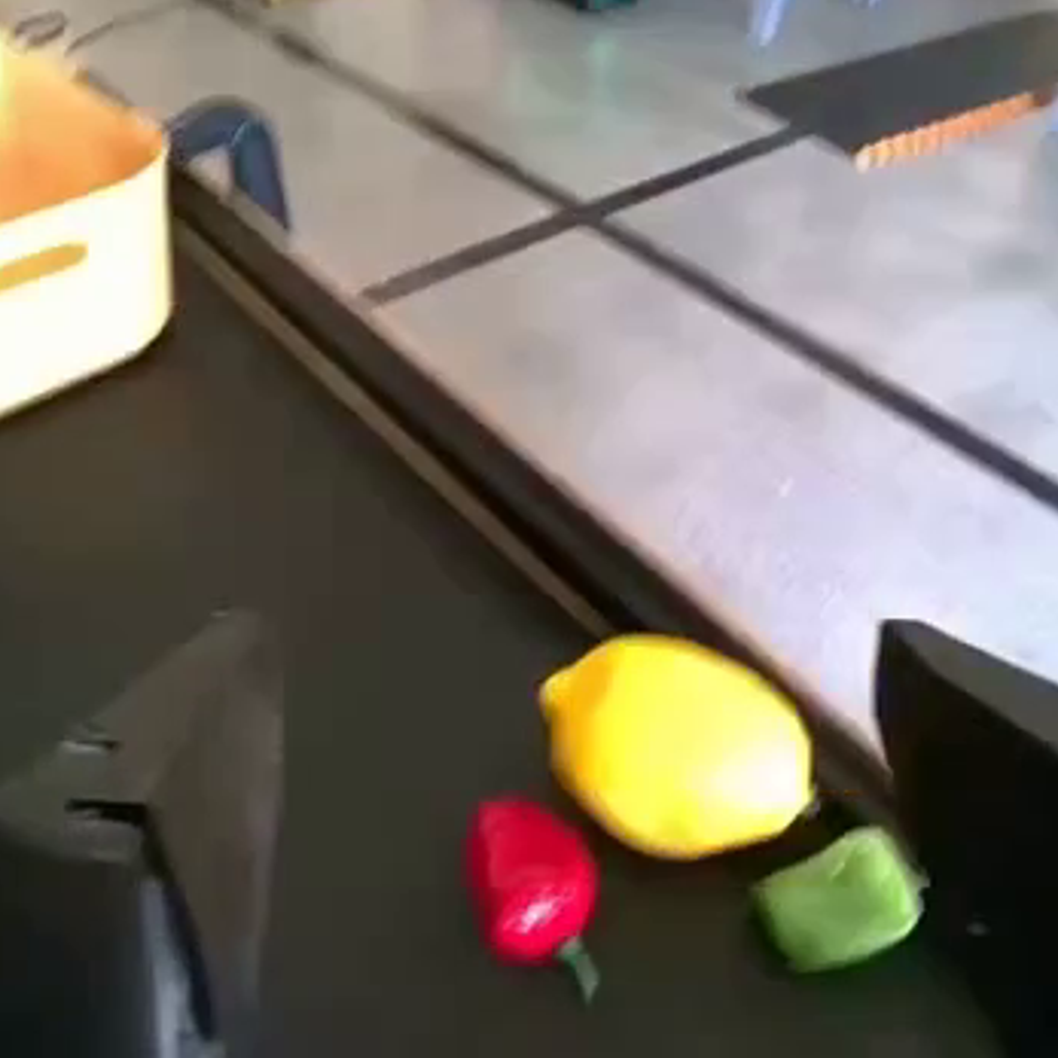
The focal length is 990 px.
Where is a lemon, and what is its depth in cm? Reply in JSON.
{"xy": [681, 742], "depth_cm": 24.6}
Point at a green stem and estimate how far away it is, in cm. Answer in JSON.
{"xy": [571, 952], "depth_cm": 24.5}
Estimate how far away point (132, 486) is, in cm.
36.3
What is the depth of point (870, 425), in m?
1.730
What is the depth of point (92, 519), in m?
0.351
